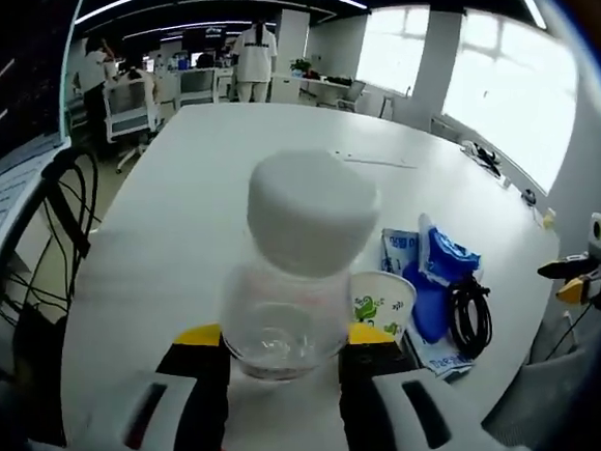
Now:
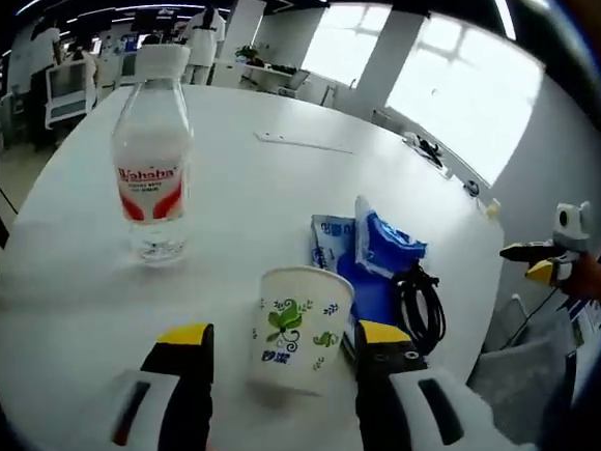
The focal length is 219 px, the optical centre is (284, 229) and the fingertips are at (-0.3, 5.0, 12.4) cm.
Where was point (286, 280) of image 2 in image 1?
[362, 281]
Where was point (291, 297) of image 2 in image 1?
[368, 294]
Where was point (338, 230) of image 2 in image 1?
[404, 243]
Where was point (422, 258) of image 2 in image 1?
[476, 270]
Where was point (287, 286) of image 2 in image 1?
[363, 286]
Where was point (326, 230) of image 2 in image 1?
[394, 243]
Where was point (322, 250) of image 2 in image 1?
[390, 260]
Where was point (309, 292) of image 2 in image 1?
[380, 291]
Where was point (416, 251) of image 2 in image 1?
[470, 263]
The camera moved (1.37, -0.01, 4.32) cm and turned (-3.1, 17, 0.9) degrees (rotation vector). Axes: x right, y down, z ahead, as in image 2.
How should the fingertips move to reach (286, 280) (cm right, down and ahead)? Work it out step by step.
Match in image 1: (362, 281)
Lens distortion: too large to triangulate
Depth: about 14.4 cm
Right of the camera = (x - centre x) * depth / focal length = (286 - 284) * 14.4 / 219 = 0.1 cm
Down from the camera = (y - centre y) * depth / focal length = (280 - 229) * 14.4 / 219 = 3.4 cm
Offset = (right, down, depth) - fingertips = (0.1, 3.4, 14.4) - (-0.3, 5.0, 12.4) = (0.4, -1.6, 2.0) cm
Would closing now pinch that exact spot? no
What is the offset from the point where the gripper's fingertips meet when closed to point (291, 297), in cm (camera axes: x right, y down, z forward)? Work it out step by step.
Match in image 1: (368, 294)
Lens distortion: too large to triangulate
Depth: about 13.5 cm
Right of the camera = (x - centre x) * depth / focal length = (291 - 284) * 13.5 / 219 = 0.4 cm
Down from the camera = (y - centre y) * depth / focal length = (297 - 229) * 13.5 / 219 = 4.2 cm
Offset = (right, down, depth) - fingertips = (0.4, 4.2, 13.5) - (-0.3, 5.0, 12.4) = (0.7, -0.8, 1.1) cm
Would closing now pinch that exact spot? maybe
